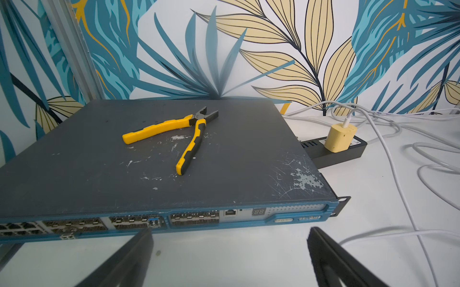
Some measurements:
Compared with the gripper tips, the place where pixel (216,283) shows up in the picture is lower.
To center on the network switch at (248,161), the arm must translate right.
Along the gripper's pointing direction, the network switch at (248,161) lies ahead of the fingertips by 145 mm.
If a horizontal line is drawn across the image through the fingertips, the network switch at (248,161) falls above it.
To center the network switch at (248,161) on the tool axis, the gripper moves 29 mm right and 47 mm down.
